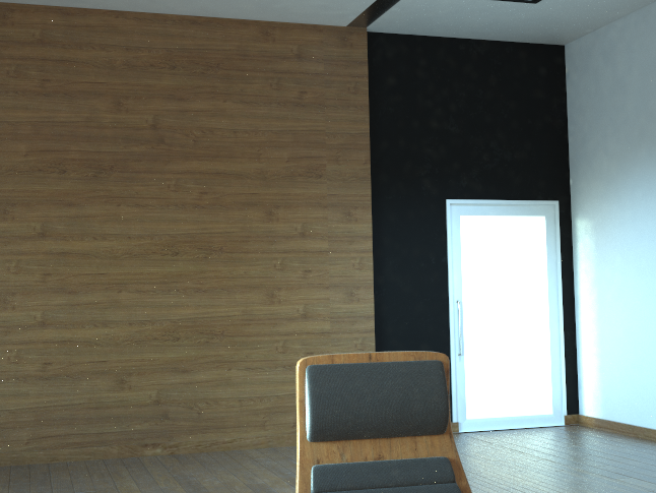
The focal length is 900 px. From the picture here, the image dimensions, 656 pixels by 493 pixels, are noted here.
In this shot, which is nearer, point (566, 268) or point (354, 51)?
point (354, 51)

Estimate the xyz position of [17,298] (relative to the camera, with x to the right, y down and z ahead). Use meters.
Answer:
(-2.48, 0.41, 7.10)

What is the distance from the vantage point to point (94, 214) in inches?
289

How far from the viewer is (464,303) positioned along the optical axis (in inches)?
335

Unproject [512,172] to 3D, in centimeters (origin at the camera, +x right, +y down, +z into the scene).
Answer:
(177, -71, 872)

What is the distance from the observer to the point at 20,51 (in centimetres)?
722

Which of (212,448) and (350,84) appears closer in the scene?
(212,448)

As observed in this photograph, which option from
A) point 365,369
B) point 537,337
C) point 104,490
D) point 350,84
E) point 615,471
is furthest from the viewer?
point 537,337

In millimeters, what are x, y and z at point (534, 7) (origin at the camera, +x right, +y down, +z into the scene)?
(1770, -2048, 7793)

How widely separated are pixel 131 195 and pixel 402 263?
100 inches

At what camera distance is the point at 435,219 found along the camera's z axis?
8.43 metres

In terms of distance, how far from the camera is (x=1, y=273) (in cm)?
707

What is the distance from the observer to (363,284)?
806 centimetres

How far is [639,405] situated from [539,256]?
5.47 feet

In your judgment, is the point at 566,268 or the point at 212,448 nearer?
the point at 212,448

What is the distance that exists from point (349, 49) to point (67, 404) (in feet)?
12.9

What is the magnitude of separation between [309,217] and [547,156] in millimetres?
2566

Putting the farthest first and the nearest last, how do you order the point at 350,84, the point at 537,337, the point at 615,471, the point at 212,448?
the point at 537,337 > the point at 350,84 > the point at 212,448 > the point at 615,471

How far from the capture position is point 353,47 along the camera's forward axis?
322 inches

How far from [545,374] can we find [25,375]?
479 cm

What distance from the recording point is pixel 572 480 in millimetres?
6168

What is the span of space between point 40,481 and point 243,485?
1.49 m

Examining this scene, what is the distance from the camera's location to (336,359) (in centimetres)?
221
